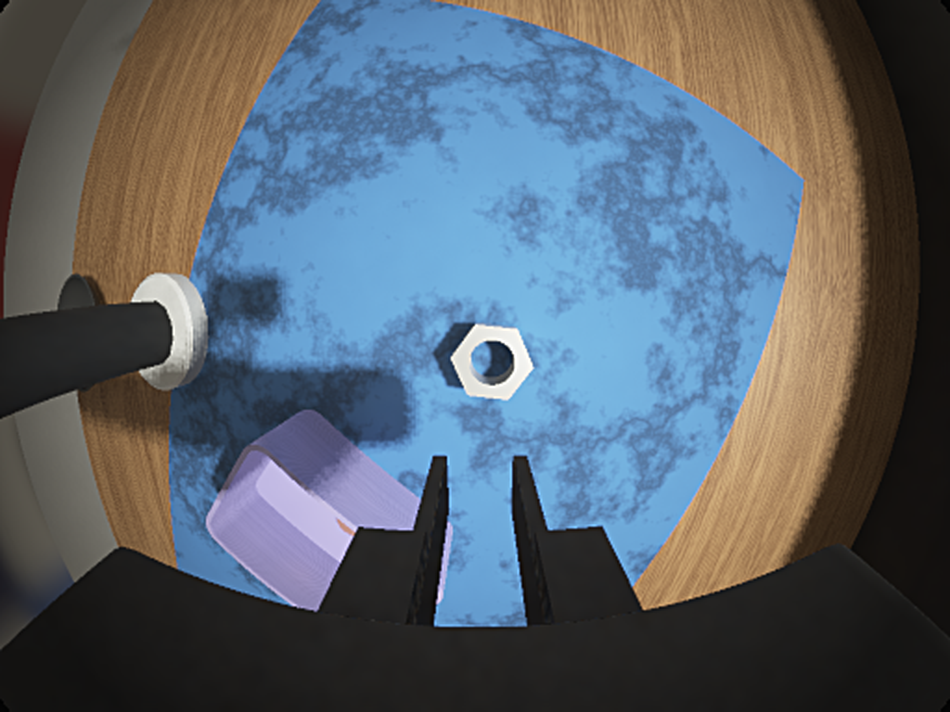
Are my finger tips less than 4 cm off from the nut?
No.
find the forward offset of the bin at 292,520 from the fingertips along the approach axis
About 10.3 cm, forward only.
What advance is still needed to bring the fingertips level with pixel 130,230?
About 11.5 cm, forward only.
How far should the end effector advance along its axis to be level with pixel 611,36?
10.8 cm more.
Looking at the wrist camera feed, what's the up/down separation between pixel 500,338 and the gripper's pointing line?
3.7 cm up in the wrist view.
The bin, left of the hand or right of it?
The bin? left.
